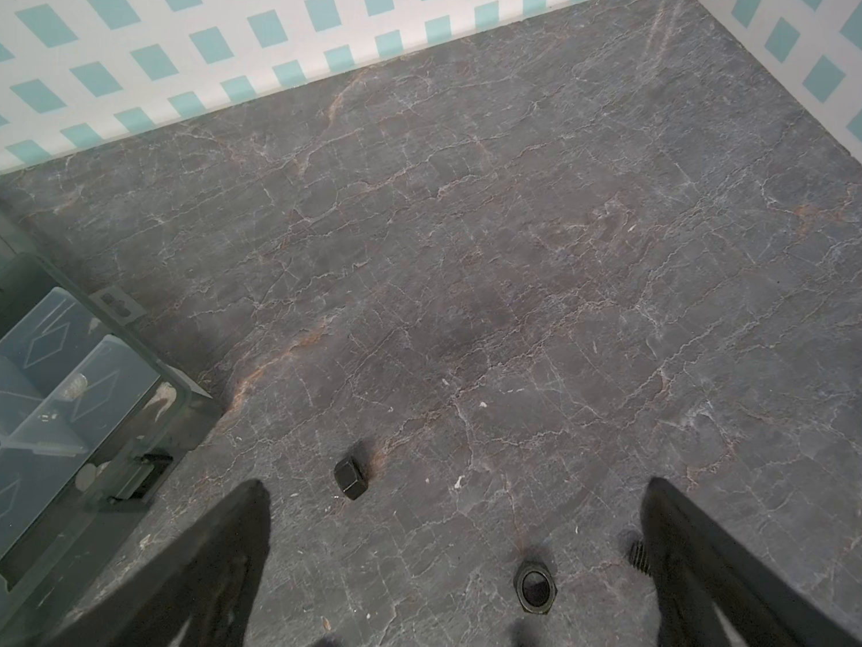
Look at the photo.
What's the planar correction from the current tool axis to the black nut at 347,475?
left by 2.4 inches / down by 4.3 inches
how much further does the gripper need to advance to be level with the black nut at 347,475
3.8 inches
